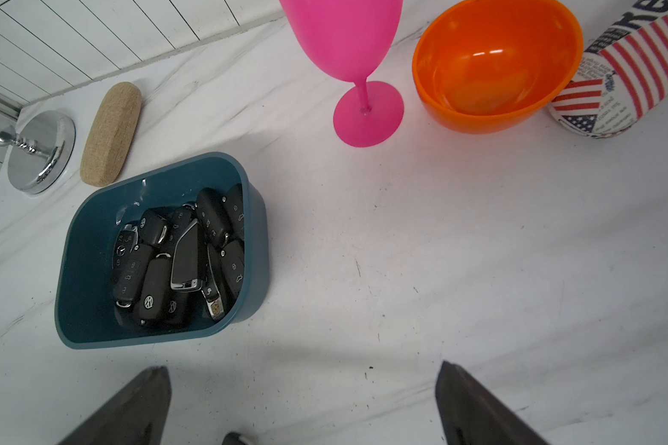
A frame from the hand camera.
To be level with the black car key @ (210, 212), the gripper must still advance 0.225 m.
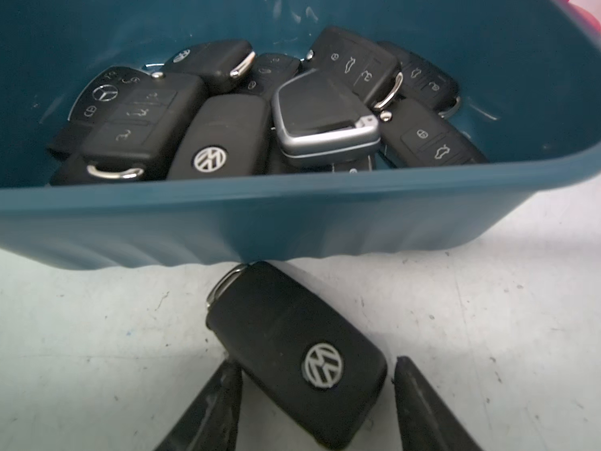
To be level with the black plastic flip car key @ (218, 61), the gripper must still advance 0.090 m.
